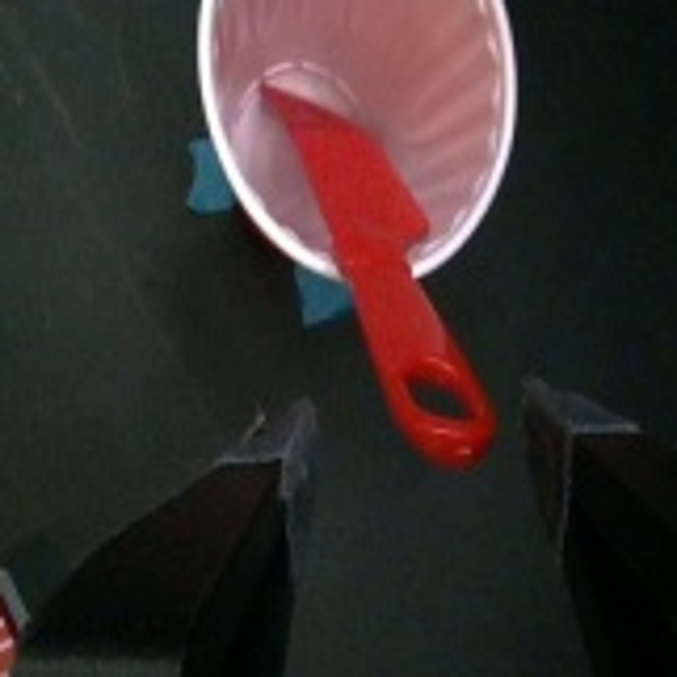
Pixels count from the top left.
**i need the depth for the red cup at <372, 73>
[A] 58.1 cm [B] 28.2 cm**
[B] 28.2 cm

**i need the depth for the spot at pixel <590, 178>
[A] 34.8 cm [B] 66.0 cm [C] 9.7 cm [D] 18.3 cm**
[A] 34.8 cm

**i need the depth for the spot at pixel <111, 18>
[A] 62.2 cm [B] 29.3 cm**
[B] 29.3 cm

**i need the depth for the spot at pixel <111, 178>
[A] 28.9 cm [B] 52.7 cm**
[A] 28.9 cm

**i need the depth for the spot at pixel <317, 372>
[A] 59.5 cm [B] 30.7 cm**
[B] 30.7 cm

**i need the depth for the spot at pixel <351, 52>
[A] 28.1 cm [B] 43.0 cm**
[A] 28.1 cm

